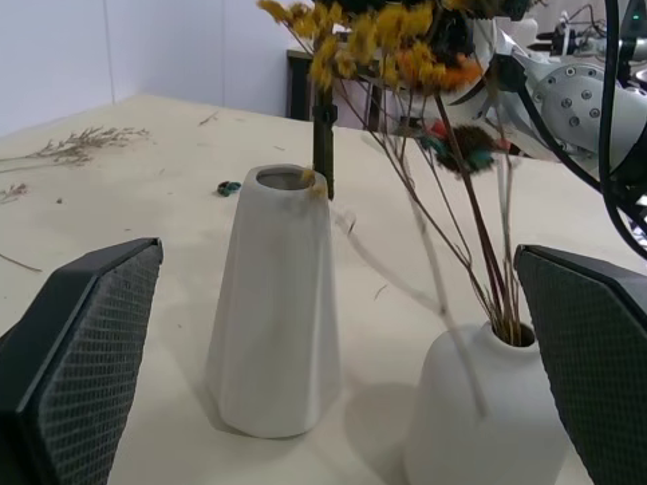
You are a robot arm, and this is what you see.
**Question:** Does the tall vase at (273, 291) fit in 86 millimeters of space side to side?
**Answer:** yes

